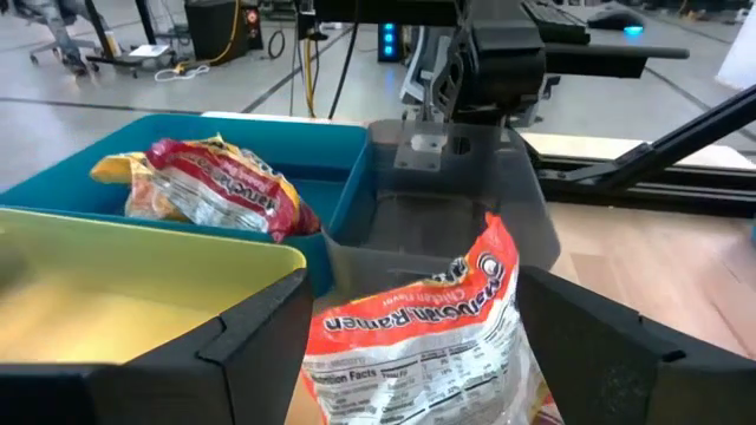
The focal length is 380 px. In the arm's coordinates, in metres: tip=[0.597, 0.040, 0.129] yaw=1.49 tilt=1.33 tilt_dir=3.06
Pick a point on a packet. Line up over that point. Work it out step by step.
Packet: at (414, 331)
Going straight down, the gripper lands at: (407, 404)
Offset right in the image ≈ 0.003 m
Offset up in the image ≈ 0.023 m
Image right, in the arm's axes = (cos(yaw), sin(yaw)) = (cos(1.49), sin(1.49)) = (0.081, 0.997)
Image up, in the arm's axes = (-sin(yaw), cos(yaw)) = (-0.997, 0.081)
Move = offset right × image right + offset up × image up = 0.003 × (0.081, 0.997) + 0.023 × (-0.997, 0.081) = (-0.023, 0.005) m
New position = tip + move = (0.597, 0.040) + (-0.023, 0.005) = (0.574, 0.045) m
Length of the move = √((-0.023)² + 0.005²) = 0.024 m
Lined up before moving (within 0.02 m)? 0.024 ≥ 0.02, so no
